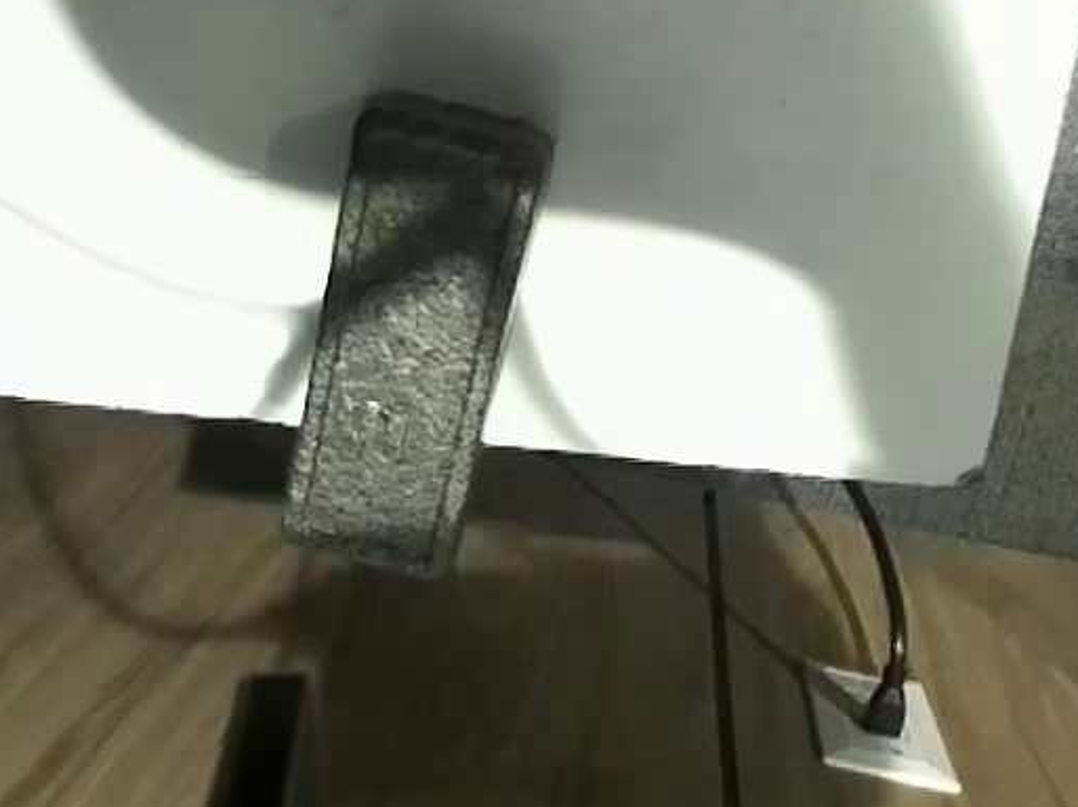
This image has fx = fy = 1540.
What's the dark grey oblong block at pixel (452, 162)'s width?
I'd say 49 mm.
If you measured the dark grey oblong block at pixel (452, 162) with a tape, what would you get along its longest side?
It measures roughly 126 mm.
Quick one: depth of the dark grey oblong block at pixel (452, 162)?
It's roughly 388 mm from the lens.
